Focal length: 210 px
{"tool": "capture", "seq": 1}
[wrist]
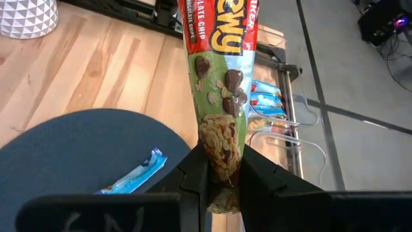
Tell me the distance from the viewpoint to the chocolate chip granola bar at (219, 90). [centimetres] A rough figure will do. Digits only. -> 8
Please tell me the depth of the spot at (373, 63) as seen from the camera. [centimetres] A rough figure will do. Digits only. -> 263
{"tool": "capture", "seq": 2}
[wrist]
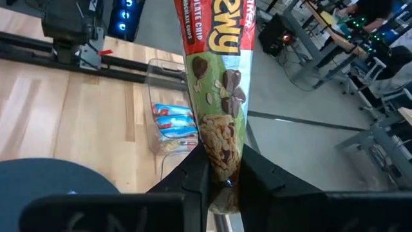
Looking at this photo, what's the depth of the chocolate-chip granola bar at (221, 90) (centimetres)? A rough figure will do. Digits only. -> 8
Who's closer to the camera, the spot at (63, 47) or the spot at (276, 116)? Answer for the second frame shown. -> spot at (63, 47)
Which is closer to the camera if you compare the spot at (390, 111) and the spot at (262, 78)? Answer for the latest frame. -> spot at (262, 78)
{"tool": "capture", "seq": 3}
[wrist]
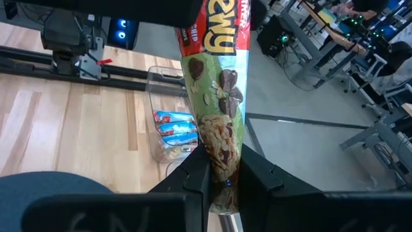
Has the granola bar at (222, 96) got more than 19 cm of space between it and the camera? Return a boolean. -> False
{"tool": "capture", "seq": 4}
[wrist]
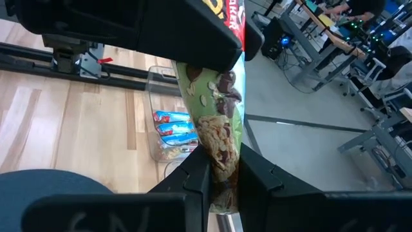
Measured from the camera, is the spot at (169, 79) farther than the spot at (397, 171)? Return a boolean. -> False
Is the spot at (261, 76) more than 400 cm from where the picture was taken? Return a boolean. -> False
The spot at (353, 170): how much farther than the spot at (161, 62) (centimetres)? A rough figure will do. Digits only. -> 181
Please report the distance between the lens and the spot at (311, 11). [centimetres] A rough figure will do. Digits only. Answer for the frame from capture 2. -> 310
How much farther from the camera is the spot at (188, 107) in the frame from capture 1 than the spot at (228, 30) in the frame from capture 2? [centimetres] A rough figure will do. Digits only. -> 41
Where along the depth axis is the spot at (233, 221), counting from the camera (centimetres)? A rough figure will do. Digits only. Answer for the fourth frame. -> 52
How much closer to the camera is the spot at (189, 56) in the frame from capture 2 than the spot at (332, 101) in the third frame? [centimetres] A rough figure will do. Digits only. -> 343
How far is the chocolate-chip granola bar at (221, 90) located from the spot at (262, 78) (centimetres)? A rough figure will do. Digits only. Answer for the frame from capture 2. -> 297
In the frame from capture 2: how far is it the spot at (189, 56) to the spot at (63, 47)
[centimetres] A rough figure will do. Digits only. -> 56
